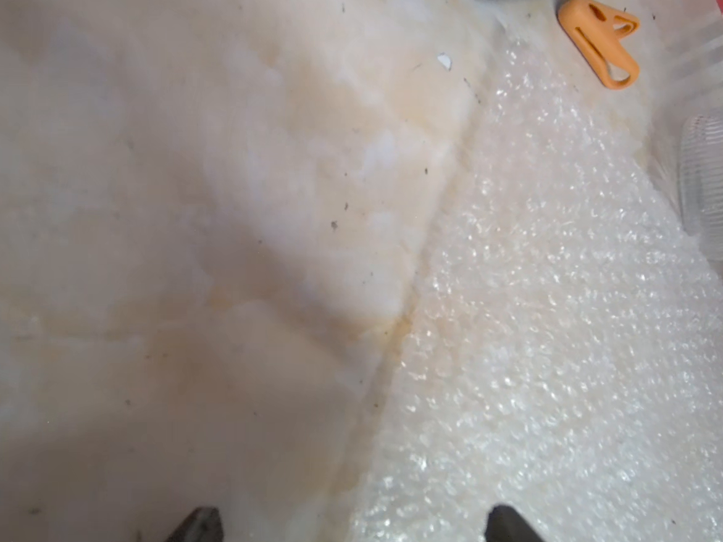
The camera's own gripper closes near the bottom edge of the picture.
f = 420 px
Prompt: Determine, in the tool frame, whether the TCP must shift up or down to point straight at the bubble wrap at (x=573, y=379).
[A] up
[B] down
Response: [B] down

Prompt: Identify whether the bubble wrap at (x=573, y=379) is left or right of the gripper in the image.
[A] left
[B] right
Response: [B] right

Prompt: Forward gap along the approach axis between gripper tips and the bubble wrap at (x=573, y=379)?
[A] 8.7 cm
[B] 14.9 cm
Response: [A] 8.7 cm

